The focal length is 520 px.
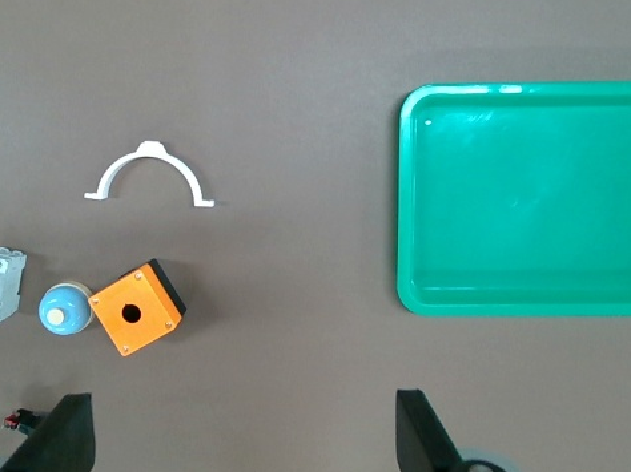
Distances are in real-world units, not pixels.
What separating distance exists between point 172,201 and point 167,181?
0.080 feet

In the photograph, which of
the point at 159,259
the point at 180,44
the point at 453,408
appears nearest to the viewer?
the point at 180,44

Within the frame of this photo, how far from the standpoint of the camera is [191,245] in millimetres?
613

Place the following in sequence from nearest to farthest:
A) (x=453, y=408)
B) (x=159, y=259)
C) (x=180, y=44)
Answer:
(x=180, y=44) < (x=159, y=259) < (x=453, y=408)

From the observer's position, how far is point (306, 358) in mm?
642

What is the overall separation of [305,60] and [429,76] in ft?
0.466

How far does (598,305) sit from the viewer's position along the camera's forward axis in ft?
2.017

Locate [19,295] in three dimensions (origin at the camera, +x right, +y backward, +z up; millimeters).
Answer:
(-368, -617, -75)

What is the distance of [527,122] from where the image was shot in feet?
1.972

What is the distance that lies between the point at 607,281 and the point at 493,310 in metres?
0.144

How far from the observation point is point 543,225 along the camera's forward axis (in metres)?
0.621

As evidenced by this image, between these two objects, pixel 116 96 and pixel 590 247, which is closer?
pixel 116 96

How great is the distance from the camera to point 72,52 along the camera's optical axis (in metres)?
0.569

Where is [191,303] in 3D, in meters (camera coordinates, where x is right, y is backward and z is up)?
(-0.153, -0.626, -0.083)

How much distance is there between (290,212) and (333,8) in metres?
0.237

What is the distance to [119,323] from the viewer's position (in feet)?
1.843

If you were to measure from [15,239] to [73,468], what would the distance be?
22.21 inches

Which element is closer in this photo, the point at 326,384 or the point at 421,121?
the point at 421,121

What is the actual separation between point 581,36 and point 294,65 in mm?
323

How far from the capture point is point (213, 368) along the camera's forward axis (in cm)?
64.1

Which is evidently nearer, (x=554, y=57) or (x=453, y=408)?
(x=554, y=57)

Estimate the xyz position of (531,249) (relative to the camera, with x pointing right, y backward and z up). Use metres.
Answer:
(0.254, -0.626, -0.015)

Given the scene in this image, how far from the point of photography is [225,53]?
575 mm
